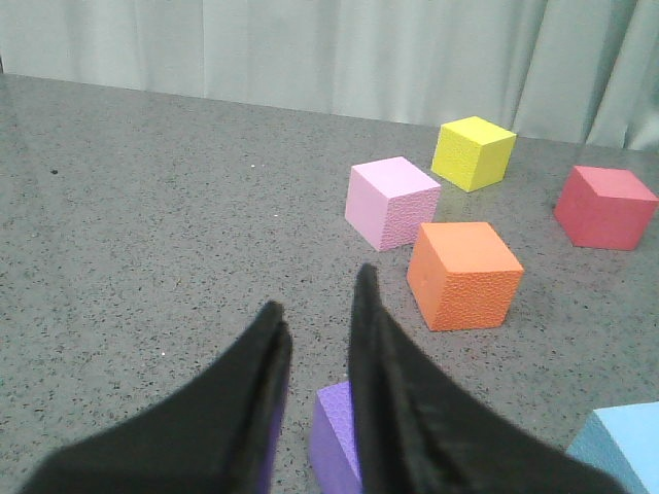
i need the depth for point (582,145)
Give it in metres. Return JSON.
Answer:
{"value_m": 0.723}
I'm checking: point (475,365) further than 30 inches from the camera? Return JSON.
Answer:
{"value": false}
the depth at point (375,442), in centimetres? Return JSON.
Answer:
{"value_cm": 9.0}
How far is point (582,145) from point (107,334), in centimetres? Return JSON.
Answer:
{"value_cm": 65.9}
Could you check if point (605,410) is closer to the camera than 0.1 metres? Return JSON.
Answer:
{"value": false}
